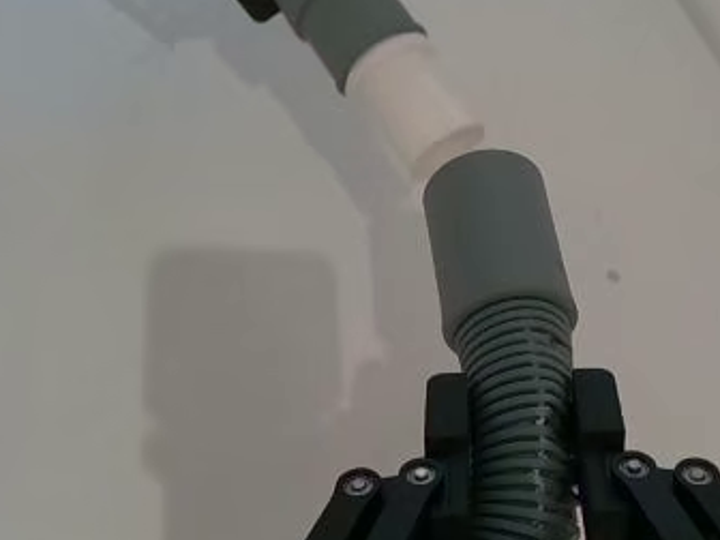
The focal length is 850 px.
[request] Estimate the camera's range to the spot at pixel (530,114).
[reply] 0.376 m
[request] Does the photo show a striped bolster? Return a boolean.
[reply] False
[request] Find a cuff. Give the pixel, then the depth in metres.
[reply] (489,238), 0.175 m
